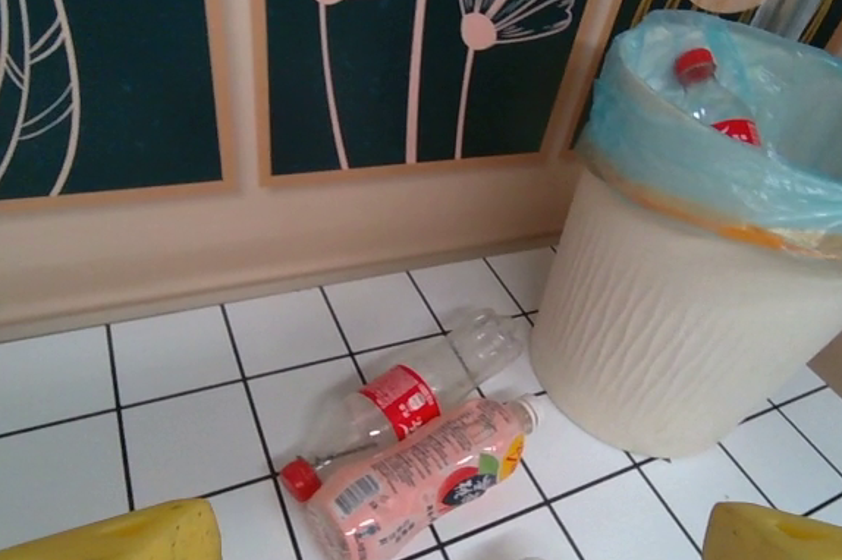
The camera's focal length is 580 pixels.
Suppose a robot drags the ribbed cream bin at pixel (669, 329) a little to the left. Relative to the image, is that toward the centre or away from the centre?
Toward the centre
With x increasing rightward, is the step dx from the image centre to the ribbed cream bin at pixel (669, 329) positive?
Yes
